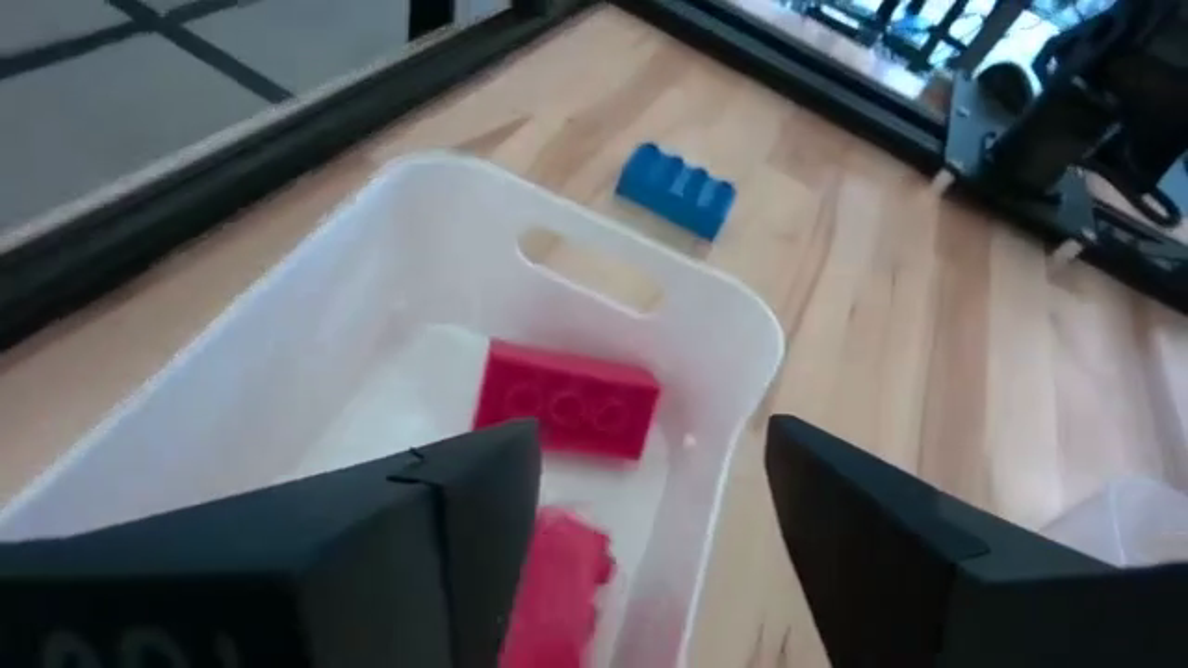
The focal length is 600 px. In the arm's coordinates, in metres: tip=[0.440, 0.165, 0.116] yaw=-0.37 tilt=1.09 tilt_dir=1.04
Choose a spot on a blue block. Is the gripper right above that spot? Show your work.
Blue block: at (678, 192)
Spot straight below the gripper: (548, 598)
Error right in the picture ≈ 0.063 m
Error up in the picture ≈ 0.231 m
Picture right, in the arm's axes = (cos(yaw), sin(yaw)) = (cos(-0.37), sin(-0.37)) = (0.932, -0.362)
Picture up, in the arm's axes = (-sin(yaw), cos(yaw)) = (0.362, 0.932)
Move = error right * picture right + error up * picture up = 0.063 * (0.932, -0.362) + 0.231 * (0.362, 0.932) = (0.142, 0.192) m
Goal = tip + move = (0.440, 0.165) + (0.142, 0.192) = (0.582, 0.357) m
Length of the move = sqrt(0.142^2 + 0.192^2) = 0.239 m
Lined up (within 0.02 m)? 0.239 >= 0.02, so no
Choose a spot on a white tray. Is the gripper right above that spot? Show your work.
White tray: at (743, 334)
Spot straight below the gripper: (548, 598)
Error right in the picture ≈ 0.053 m
Error up in the picture ≈ 0.079 m
Picture right, in the arm's axes = (cos(yaw), sin(yaw)) = (cos(-0.37), sin(-0.37)) = (0.932, -0.362)
Picture up, in the arm's axes = (-sin(yaw), cos(yaw)) = (0.362, 0.932)
Move = error right * picture right + error up * picture up = 0.053 * (0.932, -0.362) + 0.079 * (0.362, 0.932) = (0.078, 0.054) m
Goal = tip + move = (0.440, 0.165) + (0.078, 0.054) = (0.518, 0.219) m
Length of the move = sqrt(0.078^2 + 0.054^2) = 0.095 m
Lined up (within 0.02 m)? 0.095 >= 0.02, so no
